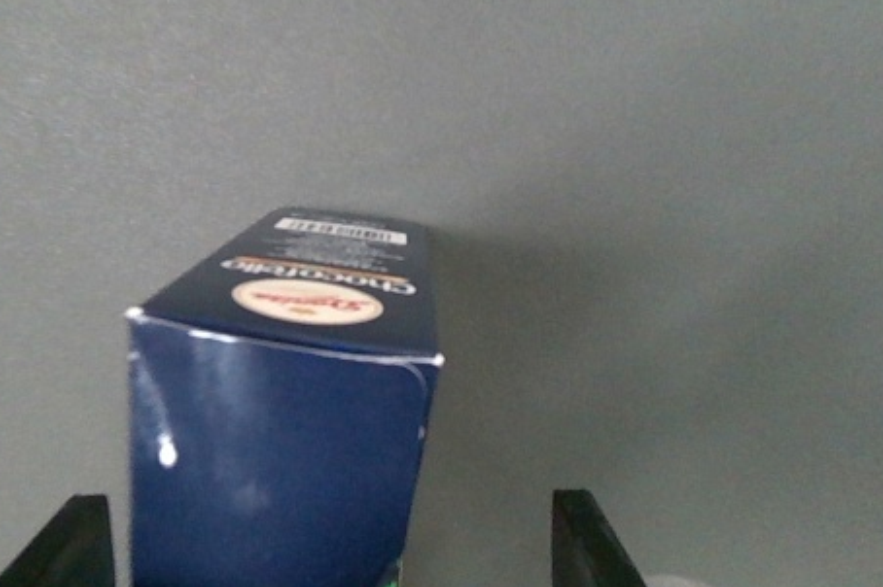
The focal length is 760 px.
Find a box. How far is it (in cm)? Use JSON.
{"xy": [286, 362], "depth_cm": 9.8}
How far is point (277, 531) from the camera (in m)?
0.10
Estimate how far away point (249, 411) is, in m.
0.10
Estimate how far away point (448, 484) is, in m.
0.24
